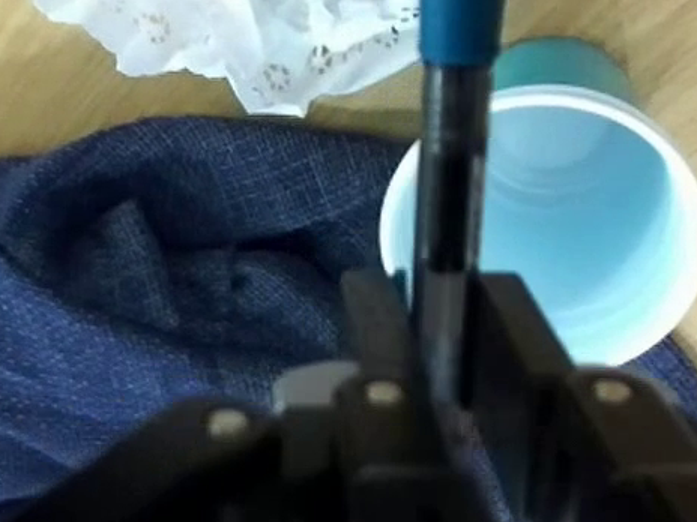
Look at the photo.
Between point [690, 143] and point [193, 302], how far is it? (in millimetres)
Estimated: 217mm.

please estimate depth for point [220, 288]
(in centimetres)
The depth is 49.4cm.

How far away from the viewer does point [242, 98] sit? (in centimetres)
I'd say 45.2cm.

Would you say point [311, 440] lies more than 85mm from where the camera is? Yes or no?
Yes.

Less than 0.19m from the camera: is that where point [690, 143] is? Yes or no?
No.

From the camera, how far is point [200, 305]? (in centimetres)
Close to 49.3cm.

